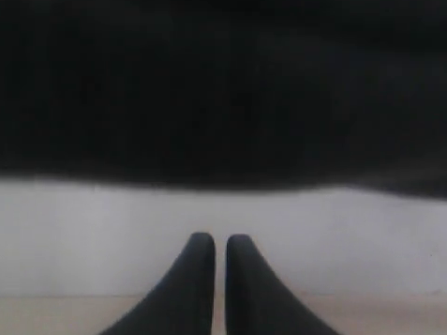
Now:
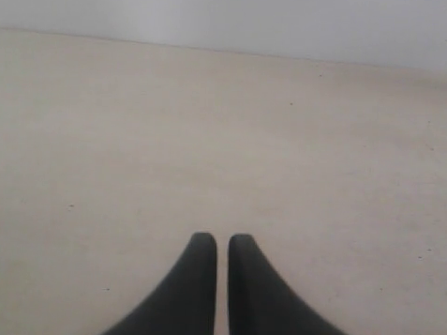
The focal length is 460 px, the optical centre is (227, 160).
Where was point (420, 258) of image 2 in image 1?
out of view
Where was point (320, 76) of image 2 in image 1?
hidden
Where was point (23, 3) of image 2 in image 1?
out of view
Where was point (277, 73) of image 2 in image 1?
hidden
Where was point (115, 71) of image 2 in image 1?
[60, 334]
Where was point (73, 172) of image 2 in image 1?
out of view
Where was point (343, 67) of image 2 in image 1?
hidden
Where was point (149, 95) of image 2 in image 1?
out of view
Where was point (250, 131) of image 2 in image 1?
out of view
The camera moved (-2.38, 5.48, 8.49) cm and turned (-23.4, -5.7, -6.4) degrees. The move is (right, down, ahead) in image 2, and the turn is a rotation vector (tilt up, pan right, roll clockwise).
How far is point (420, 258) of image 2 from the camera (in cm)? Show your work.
Same point in image 1: out of view, so can't triangulate
Depth by eye: about 36.2 cm
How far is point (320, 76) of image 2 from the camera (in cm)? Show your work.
Same point in image 1: hidden, so can't triangulate
Depth by eye: about 62.8 cm
